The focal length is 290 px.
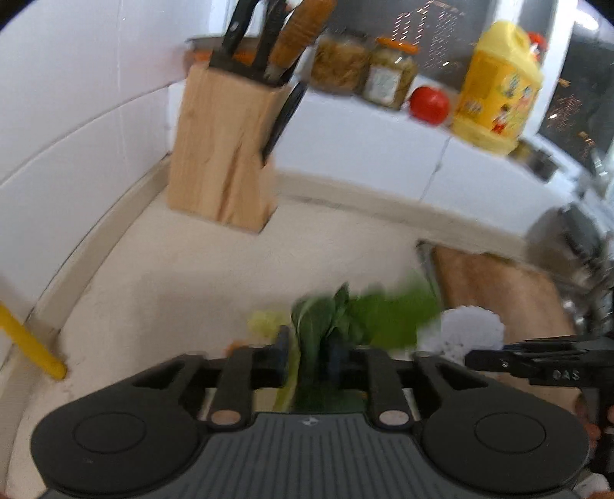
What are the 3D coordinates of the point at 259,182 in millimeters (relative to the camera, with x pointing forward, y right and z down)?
(352, -63, -101)

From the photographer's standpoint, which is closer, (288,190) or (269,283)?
(269,283)

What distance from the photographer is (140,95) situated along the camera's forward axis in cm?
29.8

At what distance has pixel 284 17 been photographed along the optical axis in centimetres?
22.3

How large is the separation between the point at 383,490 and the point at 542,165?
603mm

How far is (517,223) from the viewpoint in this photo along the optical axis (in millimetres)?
462

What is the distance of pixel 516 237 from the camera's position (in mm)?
475

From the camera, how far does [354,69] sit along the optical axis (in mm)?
369

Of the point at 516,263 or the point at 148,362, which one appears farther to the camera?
the point at 516,263

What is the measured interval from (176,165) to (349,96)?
0.29 m

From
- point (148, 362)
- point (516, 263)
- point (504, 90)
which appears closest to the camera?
point (148, 362)

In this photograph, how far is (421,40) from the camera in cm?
39.1

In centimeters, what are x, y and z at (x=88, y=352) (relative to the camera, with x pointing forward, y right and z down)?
(21.3, -22.1, 9.2)

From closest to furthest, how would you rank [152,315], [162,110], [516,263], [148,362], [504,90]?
[148,362] < [152,315] < [504,90] < [162,110] < [516,263]

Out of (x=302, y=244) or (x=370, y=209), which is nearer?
(x=302, y=244)

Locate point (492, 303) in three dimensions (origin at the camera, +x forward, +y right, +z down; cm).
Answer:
(33.6, 25.8, 6.0)

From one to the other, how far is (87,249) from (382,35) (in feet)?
1.93

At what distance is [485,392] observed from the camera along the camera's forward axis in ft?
0.20

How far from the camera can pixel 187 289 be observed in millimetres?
299

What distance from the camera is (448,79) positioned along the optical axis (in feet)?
1.42

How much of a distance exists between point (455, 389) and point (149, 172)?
0.47 meters

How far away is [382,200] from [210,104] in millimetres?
311

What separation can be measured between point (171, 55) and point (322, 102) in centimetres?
26.0
